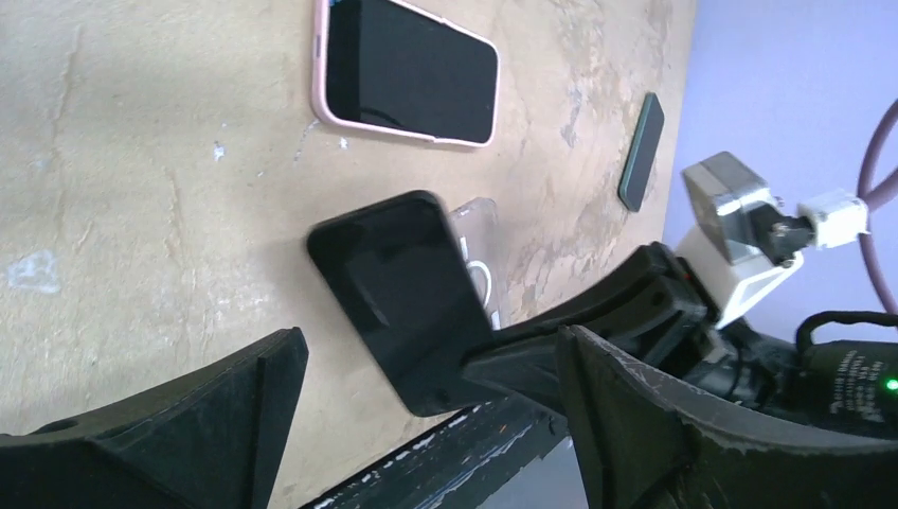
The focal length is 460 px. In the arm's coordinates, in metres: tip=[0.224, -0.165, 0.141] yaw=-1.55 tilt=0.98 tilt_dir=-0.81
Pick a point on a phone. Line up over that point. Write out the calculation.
Phone: pixel (407, 69)
Where the gripper would land: (246, 265)
Gap right in the picture ≈ 0.101 m
Gap up in the picture ≈ 0.106 m
Picture right, in the arm's axes = (cos(yaw), sin(yaw)) = (cos(-1.55), sin(-1.55)) = (0.021, -1.000)
Picture up, in the arm's axes = (-sin(yaw), cos(yaw)) = (1.000, 0.021)
Move = gap right * picture right + gap up * picture up = 0.101 * (0.021, -1.000) + 0.106 * (1.000, 0.021) = (0.108, -0.099) m
Target = tip + move = (0.224, -0.165) + (0.108, -0.099) = (0.332, -0.264) m
Length of the move = sqrt(0.108^2 + (-0.099)^2) = 0.147 m
Already lined up (within 0.02 m)? 0.147 >= 0.02, so no
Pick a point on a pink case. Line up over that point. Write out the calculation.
Pink case: pixel (365, 127)
Where the gripper would land: (246, 265)
Gap right in the picture ≈ 0.069 m
Gap up in the picture ≈ 0.071 m
Picture right, in the arm's axes = (cos(yaw), sin(yaw)) = (cos(-1.55), sin(-1.55)) = (0.021, -1.000)
Picture up, in the arm's axes = (-sin(yaw), cos(yaw)) = (1.000, 0.021)
Move = gap right * picture right + gap up * picture up = 0.069 * (0.021, -1.000) + 0.071 * (1.000, 0.021) = (0.072, -0.068) m
Target = tip + move = (0.224, -0.165) + (0.072, -0.068) = (0.296, -0.233) m
Length of the move = sqrt(0.072^2 + (-0.068)^2) = 0.099 m
Already lined up (within 0.02 m)? 0.099 >= 0.02, so no
